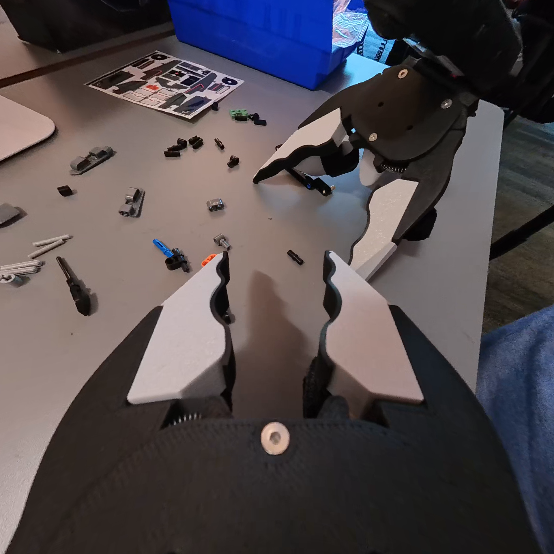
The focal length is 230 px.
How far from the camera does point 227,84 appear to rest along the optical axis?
1.145 ft

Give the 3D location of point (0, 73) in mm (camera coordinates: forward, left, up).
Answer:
(296, 352, 259)

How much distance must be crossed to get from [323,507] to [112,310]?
180mm

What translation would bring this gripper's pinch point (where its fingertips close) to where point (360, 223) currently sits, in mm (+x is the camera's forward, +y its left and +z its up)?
(89, -87, 40)

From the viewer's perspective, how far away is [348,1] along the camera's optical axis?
14.56 inches

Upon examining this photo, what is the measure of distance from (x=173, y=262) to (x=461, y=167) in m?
0.382

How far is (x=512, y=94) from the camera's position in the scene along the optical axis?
1.300 meters

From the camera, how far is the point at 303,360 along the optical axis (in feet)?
0.544

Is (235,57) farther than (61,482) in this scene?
Yes

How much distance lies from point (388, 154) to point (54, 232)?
0.874ft

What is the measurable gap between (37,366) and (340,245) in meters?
0.240

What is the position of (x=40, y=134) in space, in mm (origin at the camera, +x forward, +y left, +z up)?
(244, 248, 150)

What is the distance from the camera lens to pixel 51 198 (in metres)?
0.209

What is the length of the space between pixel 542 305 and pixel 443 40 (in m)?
1.657

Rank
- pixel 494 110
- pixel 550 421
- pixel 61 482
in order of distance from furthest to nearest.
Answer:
pixel 494 110
pixel 550 421
pixel 61 482

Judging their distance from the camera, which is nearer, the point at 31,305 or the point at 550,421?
the point at 550,421

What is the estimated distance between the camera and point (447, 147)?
0.142m

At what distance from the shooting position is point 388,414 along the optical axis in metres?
0.057

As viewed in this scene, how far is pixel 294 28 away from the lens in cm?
32.0

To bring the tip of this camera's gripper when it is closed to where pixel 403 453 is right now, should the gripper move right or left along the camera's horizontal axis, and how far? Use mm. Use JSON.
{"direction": "right", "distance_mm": 25}

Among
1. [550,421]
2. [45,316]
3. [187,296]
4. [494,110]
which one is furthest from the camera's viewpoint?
[494,110]

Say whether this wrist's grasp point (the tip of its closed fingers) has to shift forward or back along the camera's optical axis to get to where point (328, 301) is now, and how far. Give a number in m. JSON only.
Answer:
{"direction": "back", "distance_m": 0.047}

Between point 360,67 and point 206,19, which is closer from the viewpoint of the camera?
point 206,19

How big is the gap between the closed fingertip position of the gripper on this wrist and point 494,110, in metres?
0.554

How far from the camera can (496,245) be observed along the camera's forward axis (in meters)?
0.547

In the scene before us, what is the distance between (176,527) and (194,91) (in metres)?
0.431

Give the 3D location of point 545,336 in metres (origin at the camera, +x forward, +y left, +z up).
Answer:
(0.161, -0.186, -0.041)
